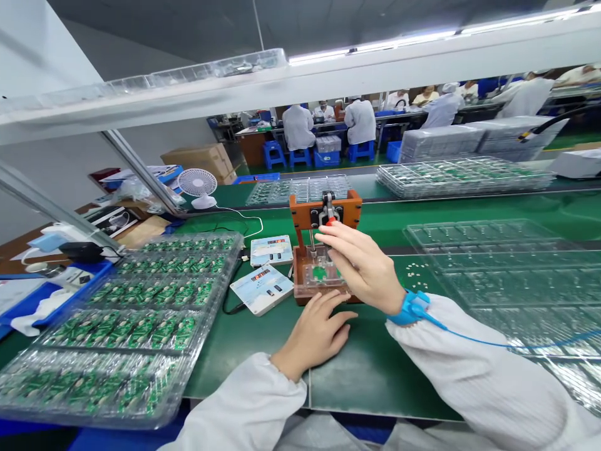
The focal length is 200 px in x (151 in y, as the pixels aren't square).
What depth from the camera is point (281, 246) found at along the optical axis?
570 mm

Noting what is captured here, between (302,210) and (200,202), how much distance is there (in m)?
0.766

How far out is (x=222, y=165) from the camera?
2112 mm

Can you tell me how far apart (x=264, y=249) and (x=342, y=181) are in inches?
27.36

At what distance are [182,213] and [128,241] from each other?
0.267m

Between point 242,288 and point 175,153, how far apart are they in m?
2.159

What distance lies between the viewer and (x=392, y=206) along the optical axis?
3.119 feet

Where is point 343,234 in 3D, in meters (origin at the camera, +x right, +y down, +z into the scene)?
(0.051, 0.014, 0.237)

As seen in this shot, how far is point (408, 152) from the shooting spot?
2025mm

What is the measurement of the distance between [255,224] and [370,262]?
587 mm

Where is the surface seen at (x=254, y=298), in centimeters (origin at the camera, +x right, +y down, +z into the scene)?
(-10.2, 21.5, 42.9)

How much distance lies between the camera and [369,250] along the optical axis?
0.750 ft

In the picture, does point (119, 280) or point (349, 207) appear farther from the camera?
point (119, 280)

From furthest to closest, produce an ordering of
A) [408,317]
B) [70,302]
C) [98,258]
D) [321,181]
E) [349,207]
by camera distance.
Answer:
[321,181]
[98,258]
[70,302]
[349,207]
[408,317]

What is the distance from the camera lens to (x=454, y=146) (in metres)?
1.910

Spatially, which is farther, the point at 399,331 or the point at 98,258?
the point at 98,258

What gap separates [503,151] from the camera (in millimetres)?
1873

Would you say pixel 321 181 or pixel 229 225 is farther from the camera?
pixel 321 181

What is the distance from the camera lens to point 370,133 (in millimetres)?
3153

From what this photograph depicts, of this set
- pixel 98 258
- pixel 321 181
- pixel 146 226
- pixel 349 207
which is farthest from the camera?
pixel 321 181

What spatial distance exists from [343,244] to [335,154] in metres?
3.804

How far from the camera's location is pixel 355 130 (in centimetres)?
319.7

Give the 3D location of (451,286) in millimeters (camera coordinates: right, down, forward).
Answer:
(328, 178, 447)
